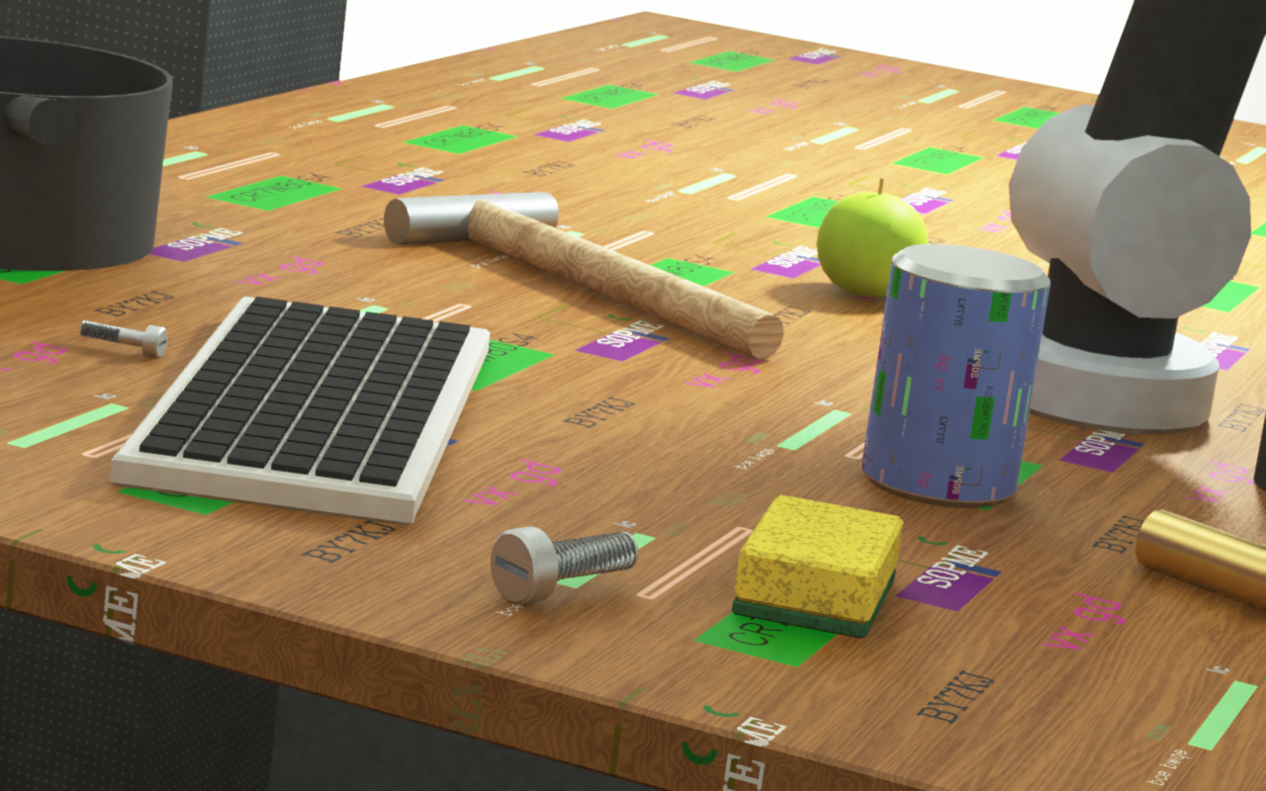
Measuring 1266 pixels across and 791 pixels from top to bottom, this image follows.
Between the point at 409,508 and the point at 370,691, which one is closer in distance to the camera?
the point at 370,691

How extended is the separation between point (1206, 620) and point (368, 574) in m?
0.361

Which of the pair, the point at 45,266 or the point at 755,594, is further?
the point at 45,266

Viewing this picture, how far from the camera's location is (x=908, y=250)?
1474mm

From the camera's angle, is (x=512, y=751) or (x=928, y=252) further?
(x=512, y=751)

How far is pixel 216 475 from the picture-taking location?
1.336 metres

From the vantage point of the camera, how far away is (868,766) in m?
1.136

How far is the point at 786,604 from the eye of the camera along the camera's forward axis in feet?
4.177

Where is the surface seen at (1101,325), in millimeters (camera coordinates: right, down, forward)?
(244, -36, 1643)

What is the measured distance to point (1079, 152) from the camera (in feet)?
5.378

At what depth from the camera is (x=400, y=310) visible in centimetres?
169.4

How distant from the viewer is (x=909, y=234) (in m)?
1.837

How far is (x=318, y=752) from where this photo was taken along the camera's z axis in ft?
11.165

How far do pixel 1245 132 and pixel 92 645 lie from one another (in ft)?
3.894

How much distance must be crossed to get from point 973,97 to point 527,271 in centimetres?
89.8

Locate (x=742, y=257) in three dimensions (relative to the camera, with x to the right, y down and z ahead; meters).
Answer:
(0.067, -0.084, 1.926)

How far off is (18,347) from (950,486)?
456 millimetres
